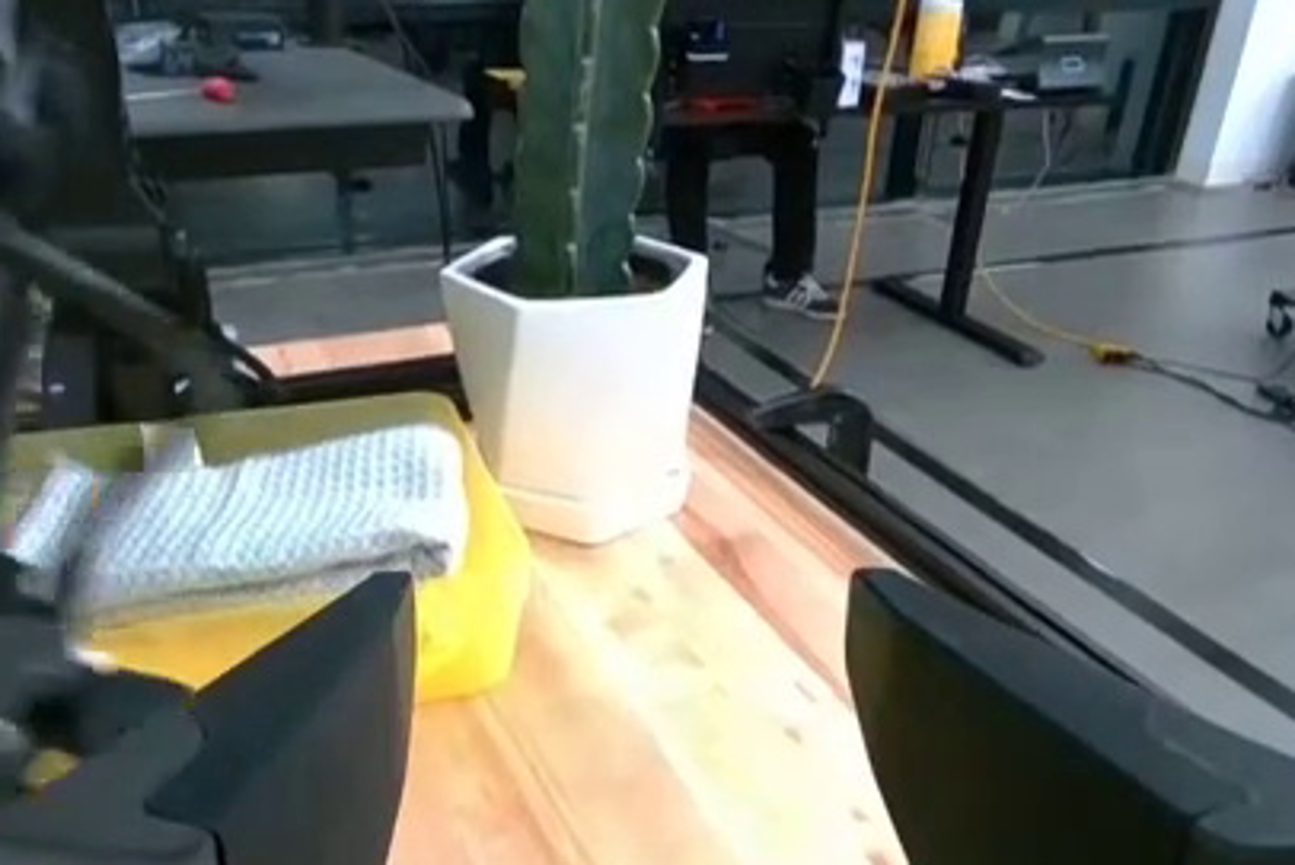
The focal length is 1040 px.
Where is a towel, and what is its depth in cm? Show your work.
Pixel: (275, 528)
Edge pixels: (96, 534), (464, 498)
Span in the image = sqrt((464 - 96)^2 + (534 - 498)^2) = 370 px
Physical span ≈ 15.5 cm
Distance = focal length * physical span / span in the image = 1040 * 15.5 / 370 = 43.6 cm
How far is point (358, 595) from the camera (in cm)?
9.8
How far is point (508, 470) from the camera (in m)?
0.570
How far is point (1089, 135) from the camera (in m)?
4.465
